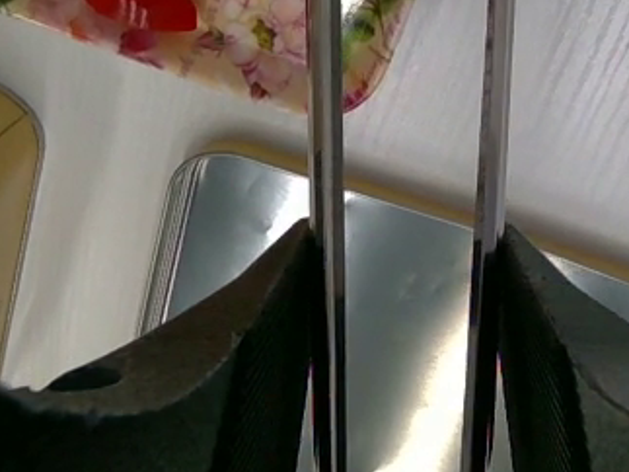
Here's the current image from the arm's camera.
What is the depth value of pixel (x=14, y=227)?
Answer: 28.3 cm
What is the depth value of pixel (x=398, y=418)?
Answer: 32.0 cm
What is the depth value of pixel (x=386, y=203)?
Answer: 25.9 cm
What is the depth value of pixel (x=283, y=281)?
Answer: 11.4 cm
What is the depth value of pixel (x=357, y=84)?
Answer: 22.3 cm
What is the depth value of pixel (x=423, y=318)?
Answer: 28.7 cm
